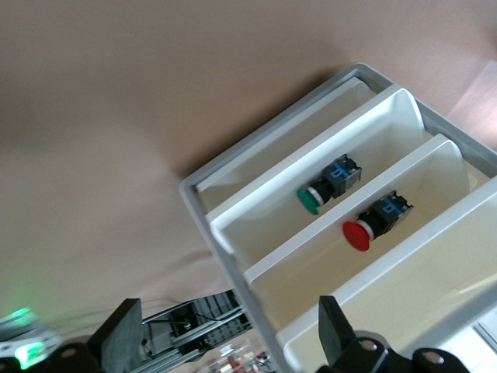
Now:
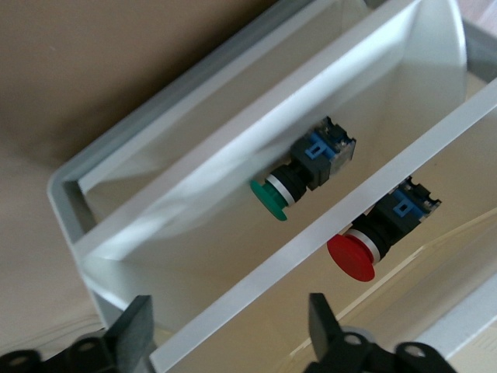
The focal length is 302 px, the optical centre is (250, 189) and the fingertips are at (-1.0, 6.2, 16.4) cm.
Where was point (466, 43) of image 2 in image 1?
[423, 116]
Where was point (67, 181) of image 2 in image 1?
[191, 185]
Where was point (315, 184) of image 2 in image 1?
[336, 194]
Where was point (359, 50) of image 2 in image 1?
[364, 117]
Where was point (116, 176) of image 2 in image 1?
[218, 184]
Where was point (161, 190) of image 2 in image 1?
[248, 192]
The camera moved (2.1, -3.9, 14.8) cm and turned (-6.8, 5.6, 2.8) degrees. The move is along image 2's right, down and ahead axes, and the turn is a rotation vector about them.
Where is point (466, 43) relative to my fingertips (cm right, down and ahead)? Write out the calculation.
Match in image 1: (423, 116)
Lens distortion: small
Without the rotation = (423, 116) rotated by (6.8, -5.6, -2.8) degrees = (387, 74)
Disparity in x = 387 - 466 = -79 px
Pixels from centre = 387 - 250 = 137 px
Depth = (focal length × move right - pixels from centre × move ahead) / disparity = (302 × 2.1 - 137 × 14.8) / (-79) = (634.2 - 2027.6) / (-79) = -1393.4 / (-79) = 17.6 cm
Right of the camera ≈ 12.7 cm
Down from the camera ≈ -8.7 cm
From the fingertips = (right, down, depth) - fingertips = (12.7, -8.7, 17.6) - (-1.0, 6.2, 16.4) = (13.7, -14.9, 1.2) cm
If I closed now, would that point be between the fingertips? no
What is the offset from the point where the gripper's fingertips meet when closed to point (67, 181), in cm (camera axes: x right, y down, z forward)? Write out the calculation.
Match in image 1: (191, 185)
Lens distortion: small
Without the rotation = (191, 185) rotated by (6.8, -5.6, -2.8) degrees = (158, 152)
Disparity in x = 158 - 67 = 91 px
Pixels from centre = 158 - 250 = -92 px
Depth = (focal length × move right - pixels from centre × move ahead) / disparity = (302 × 2.1 - (-92) × 14.8) / 91 = (634.2 - (-1361.6)) / 91 = 1995.8 / 91 = 21.9 cm
Right of the camera = (x - centre x) × depth / focal length = (67 - 250) × 21.9 / 302 = -13.3 cm
Down from the camera = (y - centre y) × depth / focal length = (181 - 189) × 21.9 / 302 = -0.6 cm
From the fingertips = (right, down, depth) - fingertips = (-13.3, -0.6, 21.9) - (-1.0, 6.2, 16.4) = (-12.3, -6.8, 5.5) cm
If I closed now, would that point be between the fingertips? no
